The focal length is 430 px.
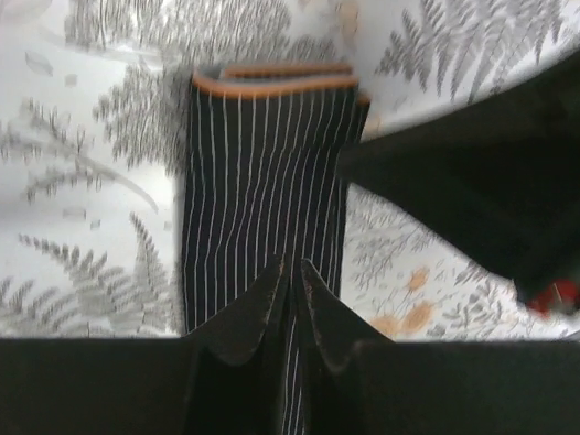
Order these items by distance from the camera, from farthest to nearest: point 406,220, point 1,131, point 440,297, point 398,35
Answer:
1. point 440,297
2. point 406,220
3. point 398,35
4. point 1,131

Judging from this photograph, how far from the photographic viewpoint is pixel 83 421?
0.030 m

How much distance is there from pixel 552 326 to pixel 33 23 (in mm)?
541

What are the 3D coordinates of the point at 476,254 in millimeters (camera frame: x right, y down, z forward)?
(71, 14, 163)

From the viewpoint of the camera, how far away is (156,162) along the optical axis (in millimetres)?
187

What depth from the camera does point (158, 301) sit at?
0.704 feet

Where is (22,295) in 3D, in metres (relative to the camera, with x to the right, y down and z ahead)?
(-0.112, 0.033, 0.181)

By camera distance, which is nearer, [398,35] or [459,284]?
[398,35]

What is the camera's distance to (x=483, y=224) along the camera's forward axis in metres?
0.162

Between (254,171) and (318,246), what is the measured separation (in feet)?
0.214

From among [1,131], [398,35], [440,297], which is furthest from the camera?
[440,297]

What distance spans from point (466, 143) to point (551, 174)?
2.8 cm

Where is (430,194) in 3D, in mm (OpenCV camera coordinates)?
(54, -9, 166)

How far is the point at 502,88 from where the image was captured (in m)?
0.143

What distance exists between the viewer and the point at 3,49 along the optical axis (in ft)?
0.479

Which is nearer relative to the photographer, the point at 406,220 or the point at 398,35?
the point at 398,35

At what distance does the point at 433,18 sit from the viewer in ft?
0.754

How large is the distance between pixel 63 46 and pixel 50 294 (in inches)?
4.03

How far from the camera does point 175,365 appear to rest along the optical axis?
37 millimetres

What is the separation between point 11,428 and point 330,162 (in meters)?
0.185

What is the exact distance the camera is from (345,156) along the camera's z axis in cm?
17.4

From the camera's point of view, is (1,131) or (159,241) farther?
(159,241)

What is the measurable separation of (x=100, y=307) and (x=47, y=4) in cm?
12.7
